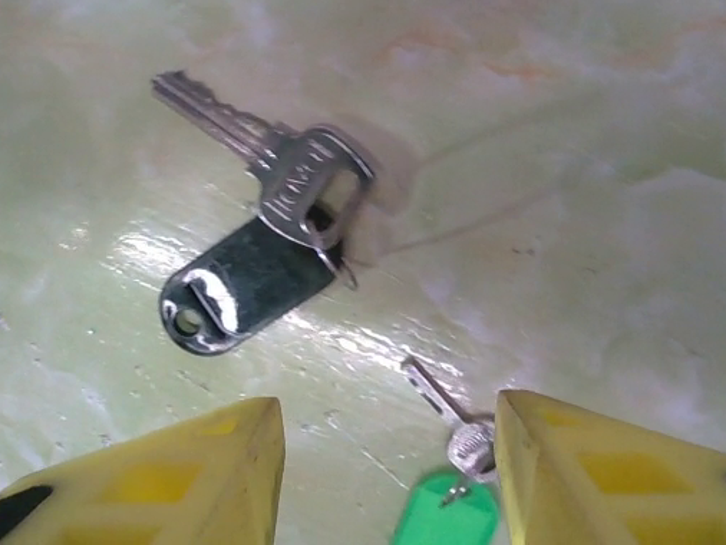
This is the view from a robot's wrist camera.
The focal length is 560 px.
What's the fingertip-to-target distance if the target is the green-tagged key at 452,508? 6.1 cm.
Tell me the up/down offset of the dark-tagged key at 266,244 relative to the end effector's line of sight in the wrist image. Up 1.1 cm.
how much further forward from fingertips to the dark-tagged key at 266,244 4.1 cm.
am i left of the dark-tagged key at 266,244 No.
